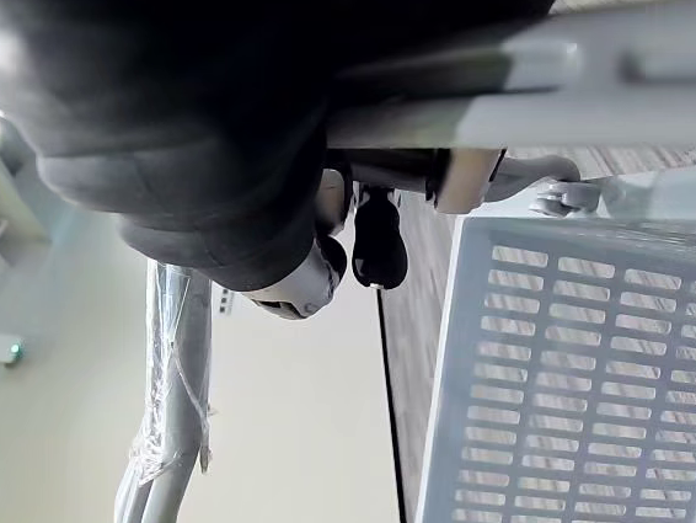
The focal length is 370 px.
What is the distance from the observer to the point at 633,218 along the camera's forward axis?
0.492 ft

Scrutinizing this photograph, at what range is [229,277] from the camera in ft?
0.245

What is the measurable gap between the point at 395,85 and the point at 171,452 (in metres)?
0.096

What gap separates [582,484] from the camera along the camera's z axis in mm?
256

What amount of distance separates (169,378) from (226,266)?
0.128ft

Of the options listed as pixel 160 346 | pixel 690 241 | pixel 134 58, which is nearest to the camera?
pixel 134 58

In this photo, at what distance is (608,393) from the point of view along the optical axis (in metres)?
0.250

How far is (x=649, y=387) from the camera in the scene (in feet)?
0.818

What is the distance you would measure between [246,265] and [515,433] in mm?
249

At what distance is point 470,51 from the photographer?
57mm

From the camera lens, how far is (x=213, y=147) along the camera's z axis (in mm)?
50

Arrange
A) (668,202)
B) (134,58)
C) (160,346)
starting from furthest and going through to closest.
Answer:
(668,202) > (160,346) > (134,58)

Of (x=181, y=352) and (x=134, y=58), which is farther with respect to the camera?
(x=181, y=352)

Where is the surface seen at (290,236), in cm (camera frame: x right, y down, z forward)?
(-1.1, -0.5, 7.2)

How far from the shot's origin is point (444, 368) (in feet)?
0.791

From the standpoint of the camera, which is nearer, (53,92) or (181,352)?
(53,92)

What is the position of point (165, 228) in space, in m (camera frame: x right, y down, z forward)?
(-0.031, -0.006, 0.062)

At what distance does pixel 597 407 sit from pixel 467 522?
0.114 metres

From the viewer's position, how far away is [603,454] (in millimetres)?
255

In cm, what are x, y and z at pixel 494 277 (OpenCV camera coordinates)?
(8.9, 1.0, 23.4)

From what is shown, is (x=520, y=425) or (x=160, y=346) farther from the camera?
(x=520, y=425)

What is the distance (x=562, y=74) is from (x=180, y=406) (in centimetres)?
10.1

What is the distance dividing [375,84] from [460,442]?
0.245m
